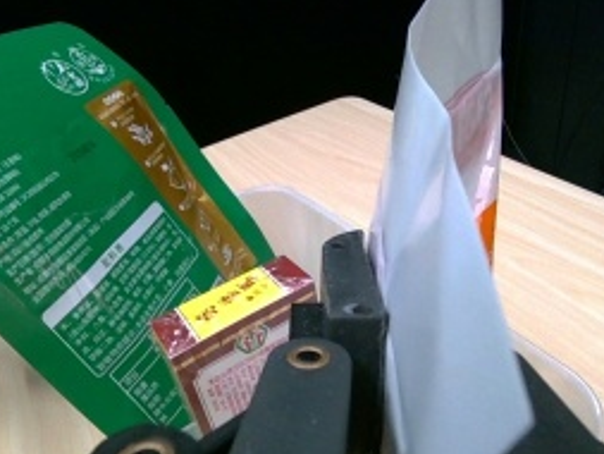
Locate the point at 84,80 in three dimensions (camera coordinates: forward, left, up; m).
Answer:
(0.262, 0.108, 0.073)

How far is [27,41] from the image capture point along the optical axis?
0.821ft

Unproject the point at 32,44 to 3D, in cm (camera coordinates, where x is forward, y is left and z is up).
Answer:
(25.2, 12.9, 8.8)

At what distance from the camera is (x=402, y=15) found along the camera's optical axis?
132.3 centimetres

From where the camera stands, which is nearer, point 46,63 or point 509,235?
point 46,63

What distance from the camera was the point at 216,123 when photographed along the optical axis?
1.12 meters

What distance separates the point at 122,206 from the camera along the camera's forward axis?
246mm

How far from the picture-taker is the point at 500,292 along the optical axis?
1.141 feet

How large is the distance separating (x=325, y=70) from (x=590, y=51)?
599 millimetres

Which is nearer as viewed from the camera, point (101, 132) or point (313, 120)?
point (101, 132)

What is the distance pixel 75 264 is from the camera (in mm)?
216

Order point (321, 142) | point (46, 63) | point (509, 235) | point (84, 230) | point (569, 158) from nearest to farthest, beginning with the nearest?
point (84, 230), point (46, 63), point (509, 235), point (321, 142), point (569, 158)

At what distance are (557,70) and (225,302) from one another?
1.28m

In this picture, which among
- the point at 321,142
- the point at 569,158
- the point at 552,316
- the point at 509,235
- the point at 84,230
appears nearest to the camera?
the point at 84,230

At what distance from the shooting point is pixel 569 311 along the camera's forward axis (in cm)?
32.5

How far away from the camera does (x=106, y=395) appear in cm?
21.3

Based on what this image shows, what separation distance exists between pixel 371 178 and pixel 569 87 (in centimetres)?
96.2

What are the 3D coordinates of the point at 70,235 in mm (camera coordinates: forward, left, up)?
(219, 97, -4)

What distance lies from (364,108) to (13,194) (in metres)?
0.49

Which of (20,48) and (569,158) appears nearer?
(20,48)

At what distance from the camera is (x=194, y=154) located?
1.001 feet

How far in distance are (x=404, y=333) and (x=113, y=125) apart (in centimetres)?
22.4

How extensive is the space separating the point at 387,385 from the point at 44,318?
0.17 meters
